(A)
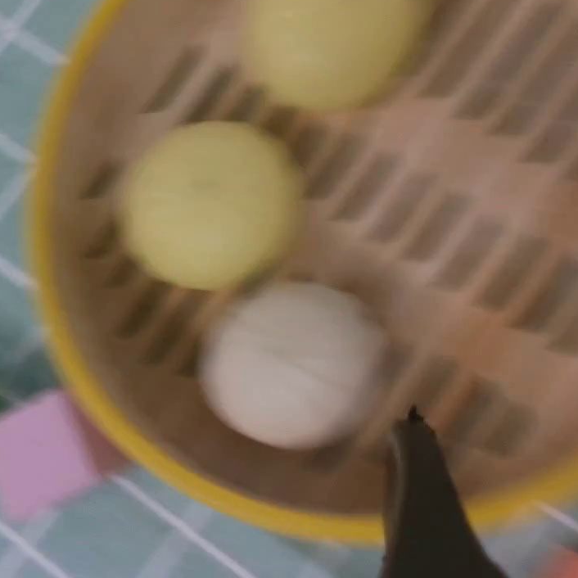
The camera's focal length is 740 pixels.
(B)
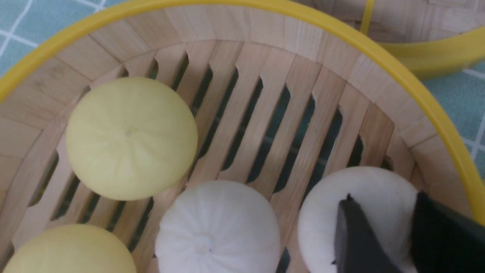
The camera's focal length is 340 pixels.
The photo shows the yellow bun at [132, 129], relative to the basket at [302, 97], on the left.
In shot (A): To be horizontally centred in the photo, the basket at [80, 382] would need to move right.
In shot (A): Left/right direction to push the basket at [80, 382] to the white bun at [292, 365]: right.
